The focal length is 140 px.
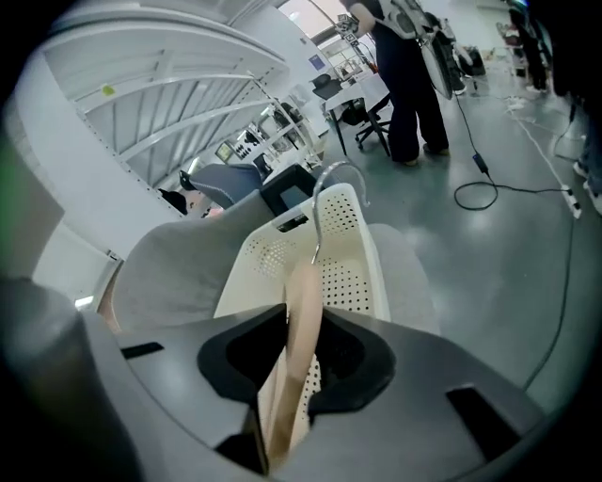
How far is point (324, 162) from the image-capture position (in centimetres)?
214.4

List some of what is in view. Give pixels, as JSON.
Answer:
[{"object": "metal hook", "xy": [316, 210]}]

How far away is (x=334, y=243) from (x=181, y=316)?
0.38 meters

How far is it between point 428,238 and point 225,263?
95.8cm

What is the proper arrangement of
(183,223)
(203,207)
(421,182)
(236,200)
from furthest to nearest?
1. (421,182)
2. (203,207)
3. (236,200)
4. (183,223)

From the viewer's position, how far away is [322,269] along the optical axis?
29.9 cm

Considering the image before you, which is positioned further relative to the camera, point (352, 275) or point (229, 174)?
point (229, 174)

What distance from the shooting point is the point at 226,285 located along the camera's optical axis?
9.65 inches

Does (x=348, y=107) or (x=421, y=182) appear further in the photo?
(x=348, y=107)

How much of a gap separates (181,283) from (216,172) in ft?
1.73

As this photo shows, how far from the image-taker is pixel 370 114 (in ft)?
3.16

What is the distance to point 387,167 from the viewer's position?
1.12 m

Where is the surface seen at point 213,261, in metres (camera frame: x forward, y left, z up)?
(0.331, 0.220, -0.063)

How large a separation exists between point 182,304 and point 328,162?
2322 mm

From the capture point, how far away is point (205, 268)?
1.049 feet

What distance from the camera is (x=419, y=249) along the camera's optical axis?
637 millimetres

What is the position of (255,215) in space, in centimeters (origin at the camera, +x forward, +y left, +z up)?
(33.5, 10.7, 5.3)

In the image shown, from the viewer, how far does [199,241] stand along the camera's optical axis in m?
0.31
